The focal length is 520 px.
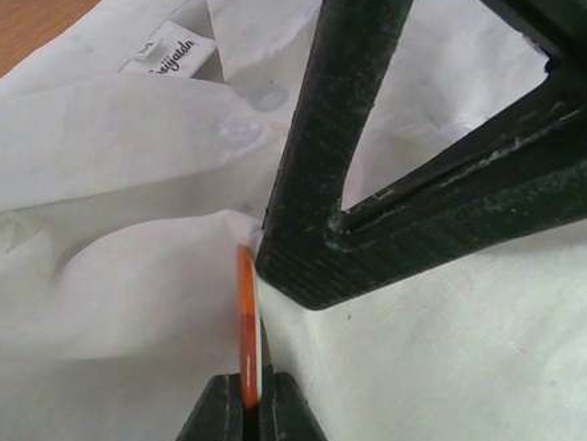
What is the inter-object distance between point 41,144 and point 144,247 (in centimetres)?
5.0

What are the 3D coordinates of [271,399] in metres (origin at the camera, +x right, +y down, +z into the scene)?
(-0.004, 0.028, 0.082)

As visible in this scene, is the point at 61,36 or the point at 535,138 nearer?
the point at 535,138

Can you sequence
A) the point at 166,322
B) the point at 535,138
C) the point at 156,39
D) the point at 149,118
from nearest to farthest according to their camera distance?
the point at 535,138, the point at 166,322, the point at 149,118, the point at 156,39

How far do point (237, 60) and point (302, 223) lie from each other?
10.1 cm

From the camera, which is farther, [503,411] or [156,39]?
[156,39]

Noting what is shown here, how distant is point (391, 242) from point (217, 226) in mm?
57

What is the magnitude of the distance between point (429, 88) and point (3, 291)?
14.3 centimetres

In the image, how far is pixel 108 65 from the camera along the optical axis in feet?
0.586

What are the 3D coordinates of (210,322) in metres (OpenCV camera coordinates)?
(-0.021, 0.025, 0.128)

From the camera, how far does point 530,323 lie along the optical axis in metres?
0.136

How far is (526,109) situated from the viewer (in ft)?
0.280

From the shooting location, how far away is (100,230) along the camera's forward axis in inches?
5.79

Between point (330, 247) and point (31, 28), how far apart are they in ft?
0.578

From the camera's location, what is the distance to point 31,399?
12.7 cm

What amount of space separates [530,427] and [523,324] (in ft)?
0.079

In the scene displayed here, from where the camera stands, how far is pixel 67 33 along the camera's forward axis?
0.612ft

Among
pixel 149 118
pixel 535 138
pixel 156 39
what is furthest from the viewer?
pixel 156 39

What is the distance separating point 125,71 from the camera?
17.7 centimetres

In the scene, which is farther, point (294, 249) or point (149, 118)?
point (149, 118)

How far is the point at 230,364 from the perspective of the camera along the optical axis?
0.128 meters

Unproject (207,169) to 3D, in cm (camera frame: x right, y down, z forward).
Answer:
(-2.5, -1.5, 14.8)

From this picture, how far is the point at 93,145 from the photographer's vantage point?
0.149 meters
